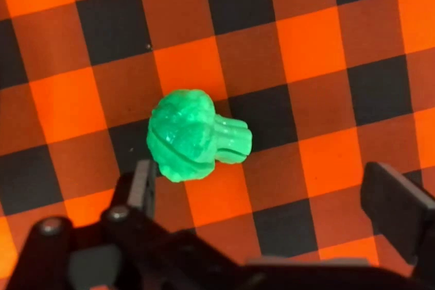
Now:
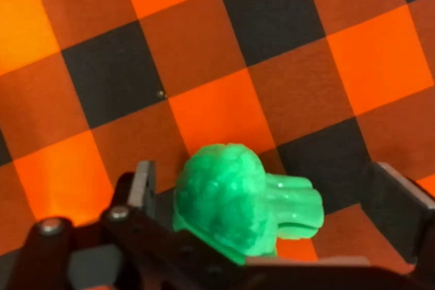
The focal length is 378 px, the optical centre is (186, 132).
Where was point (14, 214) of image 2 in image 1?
[26, 122]
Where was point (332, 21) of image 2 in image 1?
[282, 10]
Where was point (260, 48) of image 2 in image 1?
[227, 22]
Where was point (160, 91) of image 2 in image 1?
[148, 44]
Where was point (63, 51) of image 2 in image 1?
[77, 2]
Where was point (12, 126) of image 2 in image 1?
[31, 55]
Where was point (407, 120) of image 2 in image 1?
[323, 91]
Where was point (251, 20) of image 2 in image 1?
[223, 0]
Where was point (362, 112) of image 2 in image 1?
[292, 81]
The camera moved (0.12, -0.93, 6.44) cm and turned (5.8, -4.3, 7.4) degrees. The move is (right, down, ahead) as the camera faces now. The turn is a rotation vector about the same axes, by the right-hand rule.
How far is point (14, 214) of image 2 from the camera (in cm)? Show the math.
In image 1: (26, 122)
Lens distortion: small
Without the rotation = (26, 122) rotated by (-5.8, 4.3, -7.4) degrees = (60, 178)
Parallax in x = 60 - 14 = 46 px
Pixels from centre = 60 - 186 = -126 px
Depth = (focal length × move right - pixels from centre × move ahead) / parallax = (378 × 0.12 - (-126) × 6.44) / 46 = (45.36 - (-811.44)) / 46 = 856.8 / 46 = 18.6 cm
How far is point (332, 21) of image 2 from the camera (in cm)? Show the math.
In image 1: (282, 10)
Lens distortion: small
Without the rotation = (282, 10) rotated by (-5.8, 4.3, -7.4) degrees = (295, 36)
Parallax in x = 295 - 332 = -37 px
Pixels from centre = 295 - 186 = 109 px
Depth = (focal length × move right - pixels from centre × move ahead) / parallax = (378 × 0.12 - 109 × 6.44) / (-37) = (45.36 - 701.96) / (-37) = -656.6 / (-37) = 17.7 cm
